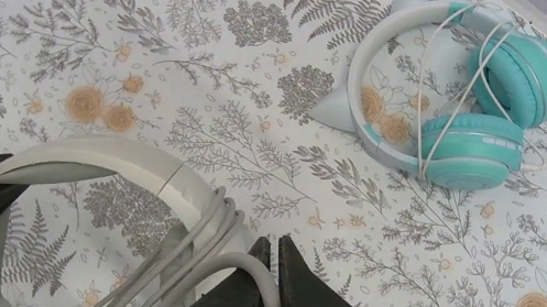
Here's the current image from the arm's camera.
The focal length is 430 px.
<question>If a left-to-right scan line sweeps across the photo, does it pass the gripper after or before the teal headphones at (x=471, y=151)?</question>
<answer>before</answer>
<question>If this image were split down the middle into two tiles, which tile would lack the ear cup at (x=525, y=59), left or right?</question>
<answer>left</answer>
